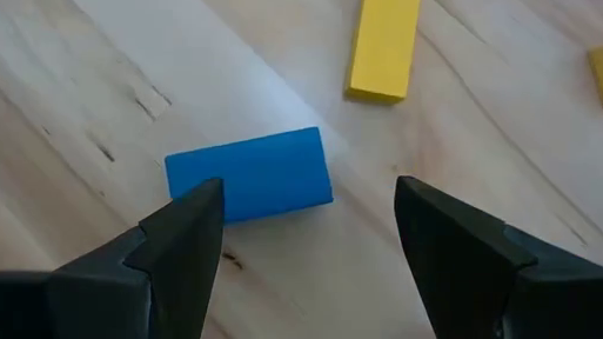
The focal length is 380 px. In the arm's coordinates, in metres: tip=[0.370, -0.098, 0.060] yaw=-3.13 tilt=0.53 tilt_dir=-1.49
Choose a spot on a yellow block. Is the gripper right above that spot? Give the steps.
Yellow block: pixel (386, 34)
Where the gripper would land: (304, 193)
Gap right in the picture ≈ 0.037 m
Gap up in the picture ≈ 0.068 m
Picture right, in the arm's axes = (cos(yaw), sin(yaw)) = (cos(-3.13), sin(-3.13)) = (-1.000, -0.012)
Picture up, in the arm's axes = (-sin(yaw), cos(yaw)) = (0.012, -1.000)
Move = gap right · picture right + gap up · picture up = 0.037 · (-1.000, -0.012) + 0.068 · (0.012, -1.000) = (-0.036, -0.068) m
New position = tip + move = (0.370, -0.098) + (-0.036, -0.068) = (0.334, -0.166) m
Distance to move = √((-0.036)² + (-0.068)²) = 0.077 m
Lined up (within 0.02 m)? 0.077 ≥ 0.02, so no
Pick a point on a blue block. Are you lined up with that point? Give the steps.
Blue block: pixel (270, 167)
Where the gripper would land: (304, 193)
Gap right in the picture ≈ -0.013 m
Gap up in the picture ≈ 0.010 m
Picture right, in the arm's axes = (cos(yaw), sin(yaw)) = (cos(-3.13), sin(-3.13)) = (-1.000, -0.012)
Picture up, in the arm's axes = (-sin(yaw), cos(yaw)) = (0.012, -1.000)
Move = gap right · picture right + gap up · picture up = -0.013 · (-1.000, -0.012) + 0.010 · (0.012, -1.000) = (0.013, -0.010) m
New position = tip + move = (0.370, -0.098) + (0.013, -0.010) = (0.383, -0.108) m
Distance to move = √(0.013² + (-0.010)²) = 0.016 m
Lined up (within 0.02 m)? 0.016 < 0.02, so yes
